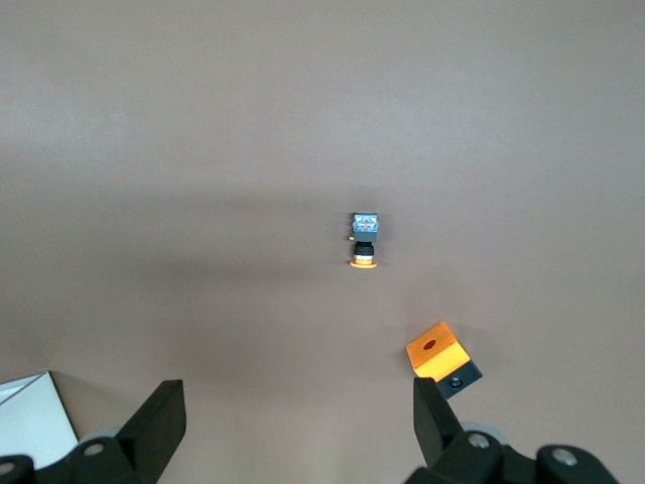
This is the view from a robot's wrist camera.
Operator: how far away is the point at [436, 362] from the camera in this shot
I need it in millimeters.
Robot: 530mm
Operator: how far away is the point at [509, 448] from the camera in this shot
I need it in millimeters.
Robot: 114mm
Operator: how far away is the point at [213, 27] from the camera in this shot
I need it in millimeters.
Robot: 527mm
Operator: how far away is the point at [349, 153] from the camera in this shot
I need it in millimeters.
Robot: 554mm
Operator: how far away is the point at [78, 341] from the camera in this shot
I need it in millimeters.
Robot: 628mm
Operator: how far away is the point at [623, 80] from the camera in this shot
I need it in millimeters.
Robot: 519mm
